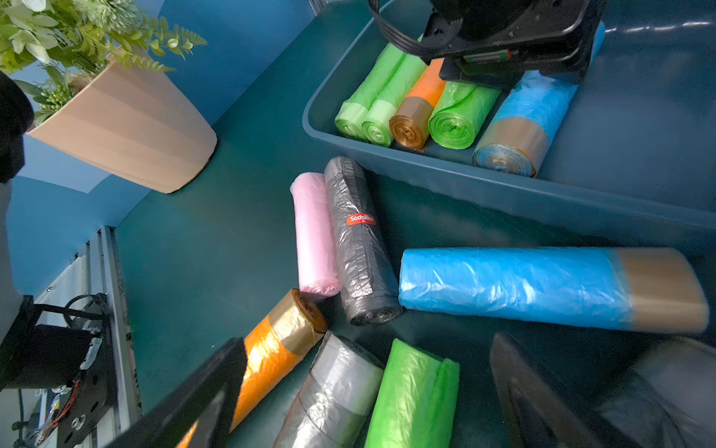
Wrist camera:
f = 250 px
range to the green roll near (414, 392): 14.8 centimeters
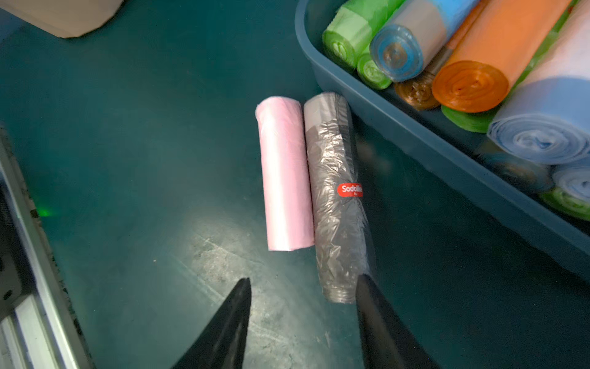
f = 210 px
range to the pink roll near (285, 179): 17.7 centimeters
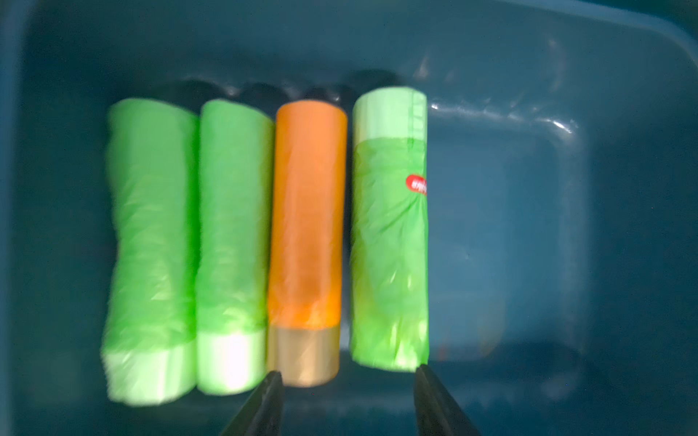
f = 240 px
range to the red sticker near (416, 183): 13.8 centimeters
